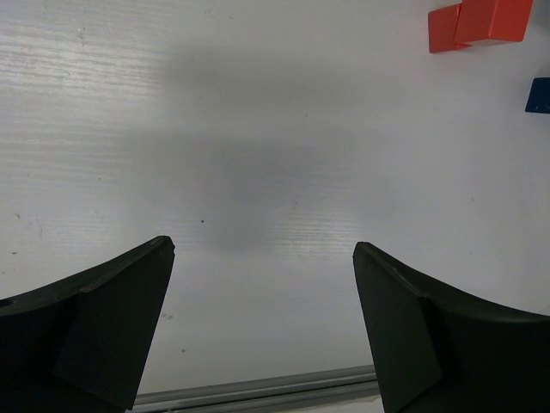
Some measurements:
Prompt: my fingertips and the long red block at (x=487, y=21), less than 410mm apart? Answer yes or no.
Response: yes

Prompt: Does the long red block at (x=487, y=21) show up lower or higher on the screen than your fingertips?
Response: higher

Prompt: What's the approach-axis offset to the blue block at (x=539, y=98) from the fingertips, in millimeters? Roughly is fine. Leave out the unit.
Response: 189

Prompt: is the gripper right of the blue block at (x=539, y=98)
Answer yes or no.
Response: no

